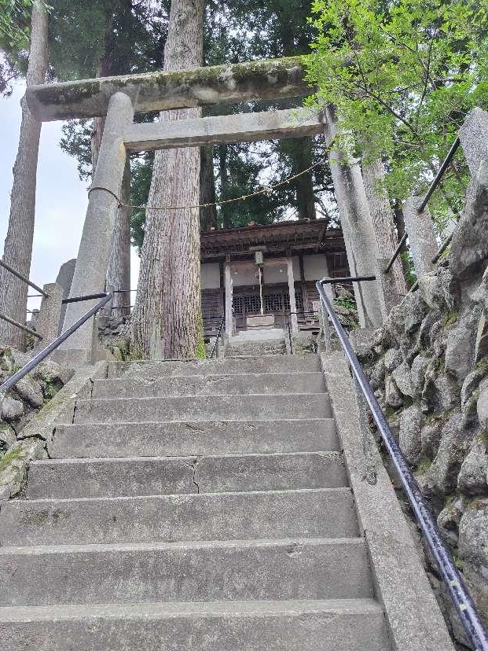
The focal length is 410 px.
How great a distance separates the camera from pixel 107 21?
11.6 m

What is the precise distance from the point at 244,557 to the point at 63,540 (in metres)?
1.00

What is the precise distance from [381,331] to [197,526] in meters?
2.16

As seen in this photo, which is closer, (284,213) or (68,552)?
(68,552)

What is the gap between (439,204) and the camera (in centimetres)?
347

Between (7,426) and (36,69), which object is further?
(36,69)

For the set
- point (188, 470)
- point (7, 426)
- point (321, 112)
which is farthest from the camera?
point (321, 112)

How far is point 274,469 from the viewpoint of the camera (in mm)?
2451

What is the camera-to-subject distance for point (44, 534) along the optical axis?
2.17m

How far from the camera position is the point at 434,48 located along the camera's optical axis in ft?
10.7

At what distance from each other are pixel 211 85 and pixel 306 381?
4.70 metres

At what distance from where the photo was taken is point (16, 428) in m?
3.00

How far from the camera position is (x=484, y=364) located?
181cm

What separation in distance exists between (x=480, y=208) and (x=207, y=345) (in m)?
9.64

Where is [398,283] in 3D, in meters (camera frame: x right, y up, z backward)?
(1.60, 0.43, -4.21)

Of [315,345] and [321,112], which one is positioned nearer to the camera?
[321,112]

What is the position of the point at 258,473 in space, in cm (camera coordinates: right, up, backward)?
(9, -89, -244)

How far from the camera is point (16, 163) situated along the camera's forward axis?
897 centimetres

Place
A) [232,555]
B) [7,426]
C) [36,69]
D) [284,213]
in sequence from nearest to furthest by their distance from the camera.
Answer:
[232,555]
[7,426]
[36,69]
[284,213]

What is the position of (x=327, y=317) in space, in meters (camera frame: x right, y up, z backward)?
(0.90, 0.09, -4.40)

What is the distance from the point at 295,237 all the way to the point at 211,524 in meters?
12.1

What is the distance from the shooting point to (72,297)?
4.51 m

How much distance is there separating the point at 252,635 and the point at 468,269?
191 cm
